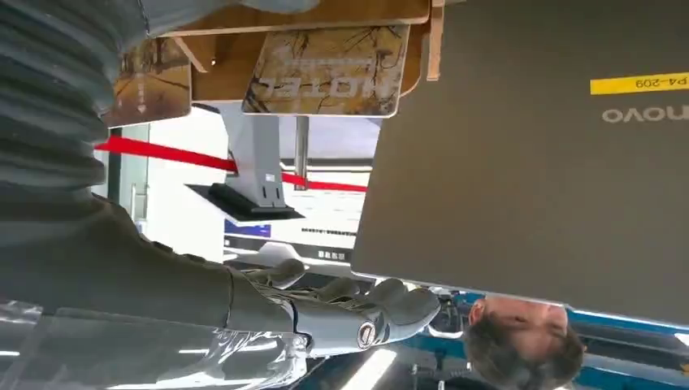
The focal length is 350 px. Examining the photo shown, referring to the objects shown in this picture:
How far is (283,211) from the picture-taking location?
1.564 metres

